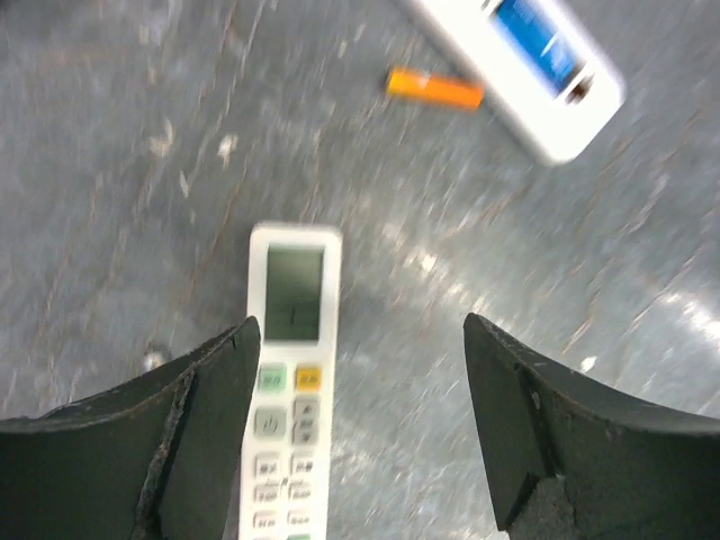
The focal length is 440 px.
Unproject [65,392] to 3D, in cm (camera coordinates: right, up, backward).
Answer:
(-11.9, -4.8, -17.2)

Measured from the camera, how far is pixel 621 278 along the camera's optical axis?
0.743 feet

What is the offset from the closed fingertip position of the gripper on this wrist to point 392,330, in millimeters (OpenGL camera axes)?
(14, -7, -51)

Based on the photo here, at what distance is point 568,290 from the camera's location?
0.721 ft

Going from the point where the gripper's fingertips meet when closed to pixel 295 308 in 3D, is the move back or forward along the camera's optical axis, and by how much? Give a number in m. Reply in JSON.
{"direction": "forward", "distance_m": 0.022}

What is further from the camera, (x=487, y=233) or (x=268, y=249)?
(x=487, y=233)

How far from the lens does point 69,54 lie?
0.164 m

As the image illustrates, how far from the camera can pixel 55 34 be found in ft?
0.533

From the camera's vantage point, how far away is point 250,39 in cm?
17.8

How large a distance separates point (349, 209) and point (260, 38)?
0.078 meters

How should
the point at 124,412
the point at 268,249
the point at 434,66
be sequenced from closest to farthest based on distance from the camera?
the point at 124,412 < the point at 268,249 < the point at 434,66

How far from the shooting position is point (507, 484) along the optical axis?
10.4 centimetres

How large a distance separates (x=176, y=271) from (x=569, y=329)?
18.7cm

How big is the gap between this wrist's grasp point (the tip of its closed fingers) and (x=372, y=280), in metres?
0.050

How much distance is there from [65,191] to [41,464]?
15.0 centimetres

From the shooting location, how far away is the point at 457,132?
200mm

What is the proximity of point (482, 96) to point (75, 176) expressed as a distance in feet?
0.555

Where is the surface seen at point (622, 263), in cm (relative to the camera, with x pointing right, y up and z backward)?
(13.2, 0.4, -22.6)

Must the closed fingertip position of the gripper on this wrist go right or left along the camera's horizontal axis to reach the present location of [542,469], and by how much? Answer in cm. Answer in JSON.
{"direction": "right", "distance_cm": 3.6}

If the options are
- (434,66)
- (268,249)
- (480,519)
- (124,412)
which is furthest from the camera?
(480,519)

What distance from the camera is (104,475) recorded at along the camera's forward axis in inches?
2.44

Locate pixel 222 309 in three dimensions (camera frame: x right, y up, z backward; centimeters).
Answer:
(-6.0, -1.6, -18.3)

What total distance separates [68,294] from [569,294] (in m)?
0.224

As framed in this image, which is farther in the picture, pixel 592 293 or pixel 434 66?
pixel 592 293

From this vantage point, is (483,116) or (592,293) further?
(592,293)

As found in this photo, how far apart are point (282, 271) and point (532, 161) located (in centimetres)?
13.0

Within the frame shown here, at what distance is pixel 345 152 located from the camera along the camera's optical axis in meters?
0.190
